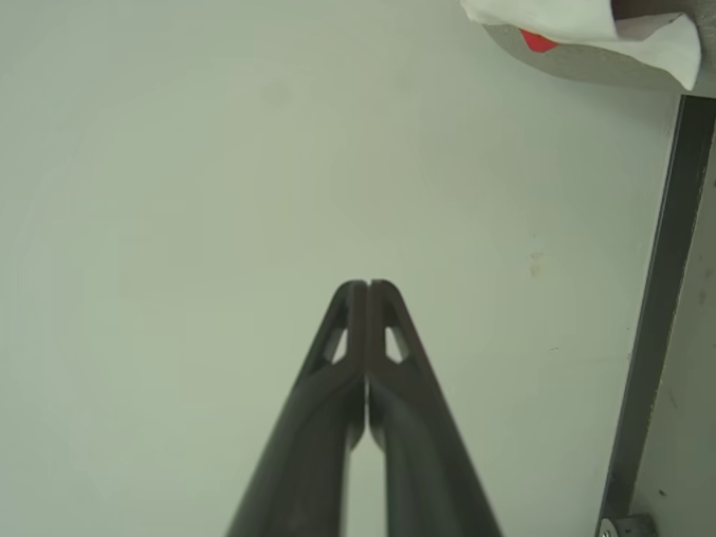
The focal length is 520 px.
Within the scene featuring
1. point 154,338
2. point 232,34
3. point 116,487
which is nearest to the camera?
point 232,34

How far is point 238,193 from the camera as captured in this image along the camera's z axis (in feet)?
1.865

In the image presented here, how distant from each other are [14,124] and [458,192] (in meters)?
0.454

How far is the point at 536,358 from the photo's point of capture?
704mm

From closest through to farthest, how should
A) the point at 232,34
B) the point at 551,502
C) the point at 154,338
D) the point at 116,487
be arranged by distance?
the point at 232,34, the point at 154,338, the point at 116,487, the point at 551,502

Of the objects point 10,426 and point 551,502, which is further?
point 551,502

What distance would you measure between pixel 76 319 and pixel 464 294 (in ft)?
1.509

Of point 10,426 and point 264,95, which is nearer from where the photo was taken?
point 264,95

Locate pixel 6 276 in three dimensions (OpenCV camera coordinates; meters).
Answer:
(-0.384, 0.009, 0.583)

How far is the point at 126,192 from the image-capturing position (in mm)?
558

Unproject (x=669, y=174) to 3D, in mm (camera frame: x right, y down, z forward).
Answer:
(371, -112, 601)

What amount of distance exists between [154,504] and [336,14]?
689 mm

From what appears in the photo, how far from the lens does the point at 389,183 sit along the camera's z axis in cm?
57.7

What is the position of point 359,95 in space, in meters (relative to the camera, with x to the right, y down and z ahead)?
(0.000, -0.175, 0.534)

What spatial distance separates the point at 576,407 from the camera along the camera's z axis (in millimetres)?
749

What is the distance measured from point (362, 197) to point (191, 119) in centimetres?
18.9

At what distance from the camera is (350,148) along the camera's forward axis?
557 mm

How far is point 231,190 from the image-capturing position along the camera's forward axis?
0.567m

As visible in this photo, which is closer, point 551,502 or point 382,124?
point 382,124

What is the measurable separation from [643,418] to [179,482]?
0.690m

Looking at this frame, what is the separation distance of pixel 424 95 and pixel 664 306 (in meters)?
0.436

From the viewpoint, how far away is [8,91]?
1.657 ft

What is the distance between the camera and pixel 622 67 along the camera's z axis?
0.303m
